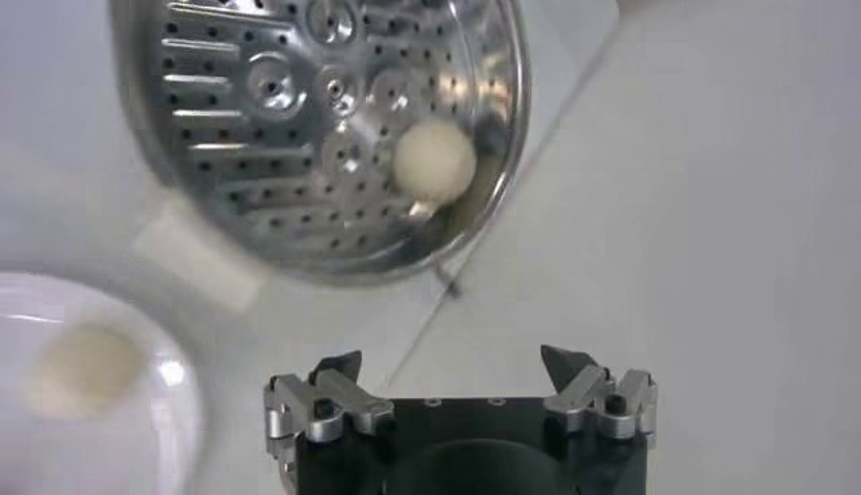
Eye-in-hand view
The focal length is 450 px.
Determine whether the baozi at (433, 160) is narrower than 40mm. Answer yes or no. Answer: no
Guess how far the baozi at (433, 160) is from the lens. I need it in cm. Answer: approx. 36.8cm
